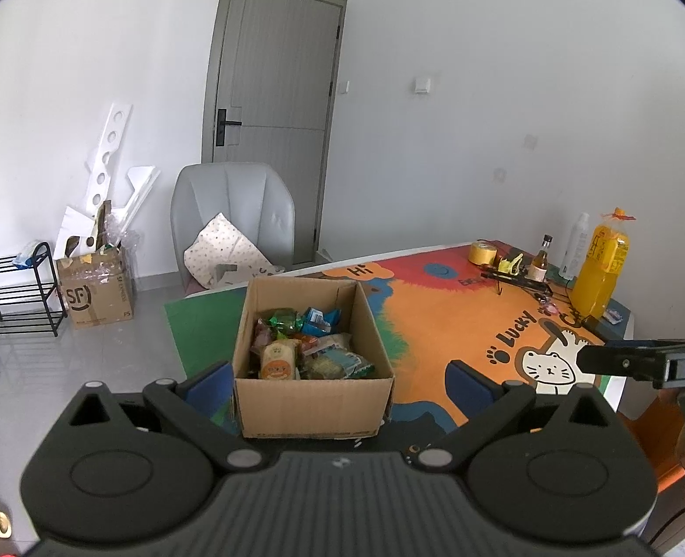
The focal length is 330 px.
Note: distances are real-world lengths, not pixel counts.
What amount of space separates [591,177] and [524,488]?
1241 millimetres

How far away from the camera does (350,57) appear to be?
1.801 m

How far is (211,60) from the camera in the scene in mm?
1478

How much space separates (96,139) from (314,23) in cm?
155.2

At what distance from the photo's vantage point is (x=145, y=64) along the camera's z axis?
1.265 m

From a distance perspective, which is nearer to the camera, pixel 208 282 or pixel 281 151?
pixel 208 282

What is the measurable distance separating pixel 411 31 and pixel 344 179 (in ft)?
3.472

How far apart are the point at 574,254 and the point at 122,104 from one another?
220.6 cm

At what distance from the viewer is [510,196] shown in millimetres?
1167

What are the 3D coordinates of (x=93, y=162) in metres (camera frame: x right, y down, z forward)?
(-1.348, -0.641, 1.305)

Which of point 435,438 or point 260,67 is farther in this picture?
point 260,67

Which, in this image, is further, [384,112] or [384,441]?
[384,112]

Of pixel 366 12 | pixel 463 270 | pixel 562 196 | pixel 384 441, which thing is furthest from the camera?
pixel 366 12

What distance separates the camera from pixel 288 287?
45.9 cm

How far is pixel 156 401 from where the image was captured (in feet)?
0.247

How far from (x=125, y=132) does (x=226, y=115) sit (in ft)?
2.050

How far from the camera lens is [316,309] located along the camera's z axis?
0.476 metres

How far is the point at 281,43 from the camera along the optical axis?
1.654 metres

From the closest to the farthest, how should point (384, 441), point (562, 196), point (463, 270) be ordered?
1. point (384, 441)
2. point (463, 270)
3. point (562, 196)

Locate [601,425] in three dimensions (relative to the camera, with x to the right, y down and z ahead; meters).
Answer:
(0.071, 0.040, 0.061)

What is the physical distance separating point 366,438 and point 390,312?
11.61 inches

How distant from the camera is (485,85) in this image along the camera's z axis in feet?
3.705

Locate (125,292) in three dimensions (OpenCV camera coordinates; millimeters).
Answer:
(-1175, 72, 1482)
